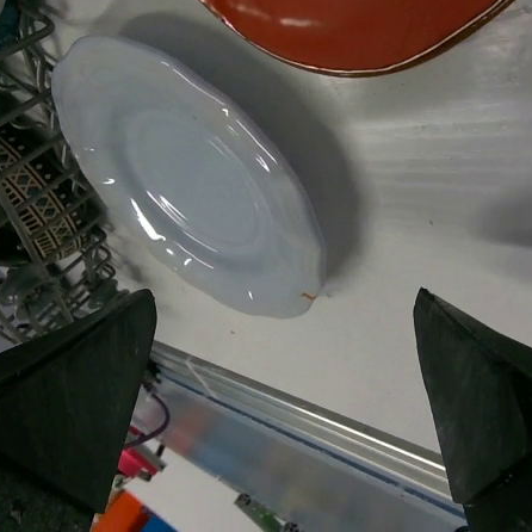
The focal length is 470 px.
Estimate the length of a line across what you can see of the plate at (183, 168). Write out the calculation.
True size ≈ 13.9 cm
Edges: (63, 59), (318, 294)
Size in the image = √((318 − 63)² + (294 − 59)²) = 347 px
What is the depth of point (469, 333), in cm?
10.4
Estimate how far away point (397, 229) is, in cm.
17.6
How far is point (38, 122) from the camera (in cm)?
27.4
